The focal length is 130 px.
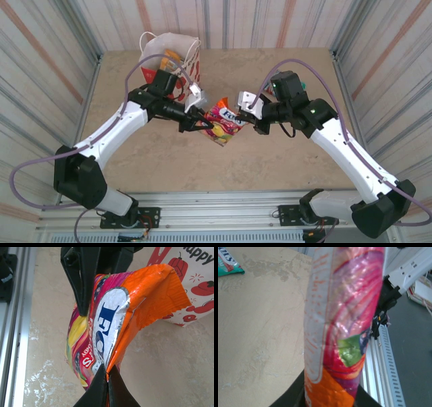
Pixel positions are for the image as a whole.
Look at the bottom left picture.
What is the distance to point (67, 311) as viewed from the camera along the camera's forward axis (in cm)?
40.7

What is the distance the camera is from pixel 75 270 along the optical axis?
0.158 metres

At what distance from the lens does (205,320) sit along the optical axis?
49.5 centimetres

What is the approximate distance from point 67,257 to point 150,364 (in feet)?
1.130

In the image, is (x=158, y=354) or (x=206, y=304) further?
(x=158, y=354)

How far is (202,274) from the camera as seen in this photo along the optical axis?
0.269m

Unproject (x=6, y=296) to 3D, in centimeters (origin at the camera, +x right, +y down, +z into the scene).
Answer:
(-29.4, -8.8, 38.6)

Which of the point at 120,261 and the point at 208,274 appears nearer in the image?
the point at 120,261

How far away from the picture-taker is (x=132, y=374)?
0.358 meters

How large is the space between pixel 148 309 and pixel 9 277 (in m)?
0.484

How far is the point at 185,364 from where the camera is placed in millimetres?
399

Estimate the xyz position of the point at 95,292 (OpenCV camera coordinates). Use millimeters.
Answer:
(-9, -27, 108)

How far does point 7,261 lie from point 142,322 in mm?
539

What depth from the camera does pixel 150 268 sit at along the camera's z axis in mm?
70

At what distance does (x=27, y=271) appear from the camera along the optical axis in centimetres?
45.7

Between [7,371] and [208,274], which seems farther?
[7,371]

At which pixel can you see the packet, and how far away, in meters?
(110, 330), 0.077 meters

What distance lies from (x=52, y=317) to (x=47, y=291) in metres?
0.102
